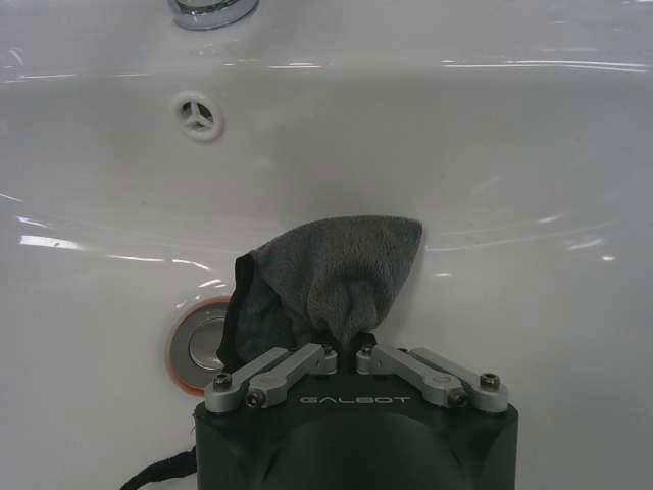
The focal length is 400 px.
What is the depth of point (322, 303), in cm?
17.4
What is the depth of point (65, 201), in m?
0.258
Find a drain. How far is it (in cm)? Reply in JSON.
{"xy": [198, 114], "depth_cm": 20.5}
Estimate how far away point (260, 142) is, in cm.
21.0
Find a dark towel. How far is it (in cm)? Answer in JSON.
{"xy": [332, 286], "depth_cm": 17.7}
